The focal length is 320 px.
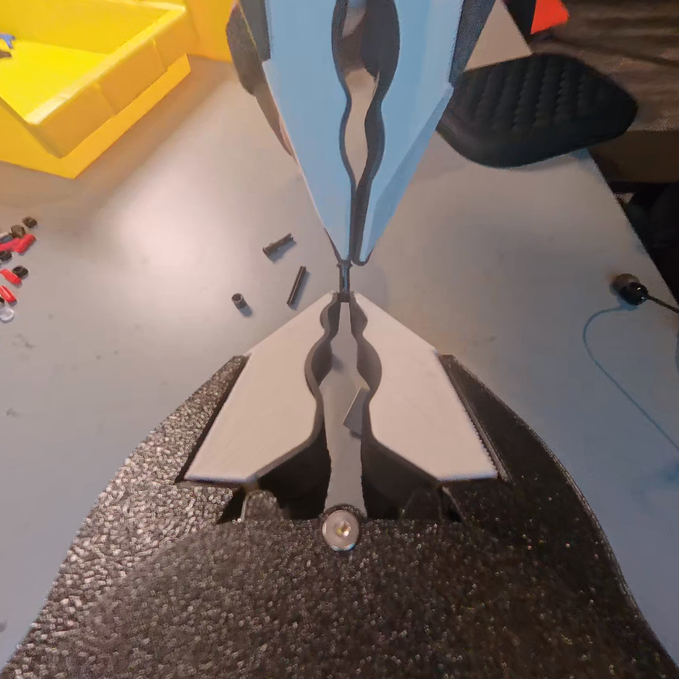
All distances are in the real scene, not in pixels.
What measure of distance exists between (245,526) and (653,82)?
2.62 m

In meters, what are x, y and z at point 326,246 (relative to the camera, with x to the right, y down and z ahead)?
(-0.009, -0.070, 0.232)

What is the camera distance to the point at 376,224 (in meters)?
0.11

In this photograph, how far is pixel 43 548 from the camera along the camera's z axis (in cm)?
15.7

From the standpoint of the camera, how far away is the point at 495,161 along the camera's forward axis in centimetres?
25.8

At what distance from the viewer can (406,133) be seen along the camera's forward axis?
0.10m

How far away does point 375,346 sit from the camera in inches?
3.99

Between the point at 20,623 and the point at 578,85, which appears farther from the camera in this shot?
the point at 578,85

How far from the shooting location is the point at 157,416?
0.18 metres

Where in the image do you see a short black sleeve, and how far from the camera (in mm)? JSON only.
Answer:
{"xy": [239, 302], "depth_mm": 205}

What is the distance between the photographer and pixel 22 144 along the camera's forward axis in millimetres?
246

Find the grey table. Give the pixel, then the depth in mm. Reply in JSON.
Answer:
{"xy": [484, 278], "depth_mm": 213}

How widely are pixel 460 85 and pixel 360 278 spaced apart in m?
0.23

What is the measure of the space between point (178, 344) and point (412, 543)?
0.19 metres

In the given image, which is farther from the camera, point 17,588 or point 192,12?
point 192,12

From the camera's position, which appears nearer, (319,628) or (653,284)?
(319,628)

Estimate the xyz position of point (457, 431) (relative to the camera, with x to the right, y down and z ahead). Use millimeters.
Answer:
(28, 21, 74)

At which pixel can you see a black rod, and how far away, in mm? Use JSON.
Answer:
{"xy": [296, 285], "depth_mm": 213}

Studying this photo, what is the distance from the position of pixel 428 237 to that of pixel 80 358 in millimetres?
243

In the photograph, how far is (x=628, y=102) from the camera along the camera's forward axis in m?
0.27
